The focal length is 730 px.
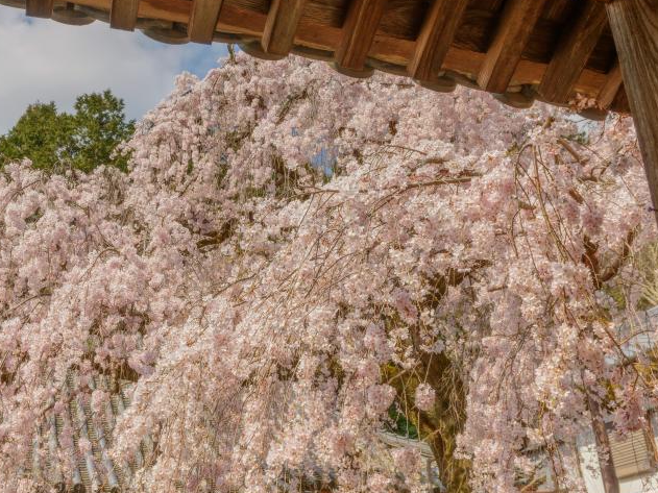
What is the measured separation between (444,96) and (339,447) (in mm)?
3514

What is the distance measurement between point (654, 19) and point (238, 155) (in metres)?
8.42

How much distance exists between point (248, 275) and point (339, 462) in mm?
1690

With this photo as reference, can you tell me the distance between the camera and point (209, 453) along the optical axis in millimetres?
5961

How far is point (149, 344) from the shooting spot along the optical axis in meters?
7.33

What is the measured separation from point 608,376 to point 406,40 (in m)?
3.86

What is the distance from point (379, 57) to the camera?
6.78 feet

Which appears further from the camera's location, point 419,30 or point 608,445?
point 608,445

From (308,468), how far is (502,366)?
3156 millimetres

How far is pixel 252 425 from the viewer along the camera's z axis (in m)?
5.59

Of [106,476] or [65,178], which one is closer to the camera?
[106,476]

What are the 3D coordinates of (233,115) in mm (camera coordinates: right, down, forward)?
(-1297, -1768, 9679)

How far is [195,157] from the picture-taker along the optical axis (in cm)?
958

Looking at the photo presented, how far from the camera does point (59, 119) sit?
1516 cm

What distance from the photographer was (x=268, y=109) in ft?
30.8

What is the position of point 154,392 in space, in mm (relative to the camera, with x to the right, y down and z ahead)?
(-1448, 1209, 5969)

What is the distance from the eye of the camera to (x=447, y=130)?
24.7 feet

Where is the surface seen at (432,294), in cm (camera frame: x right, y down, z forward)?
(98, 46, 736)

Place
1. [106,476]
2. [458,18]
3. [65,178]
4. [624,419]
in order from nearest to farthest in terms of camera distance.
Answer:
[458,18], [624,419], [106,476], [65,178]

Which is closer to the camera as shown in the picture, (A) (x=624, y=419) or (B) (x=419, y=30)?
(B) (x=419, y=30)

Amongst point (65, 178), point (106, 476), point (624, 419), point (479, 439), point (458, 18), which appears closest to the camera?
point (458, 18)

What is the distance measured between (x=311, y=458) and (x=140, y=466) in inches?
69.7

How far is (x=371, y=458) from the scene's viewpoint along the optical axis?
6354 millimetres
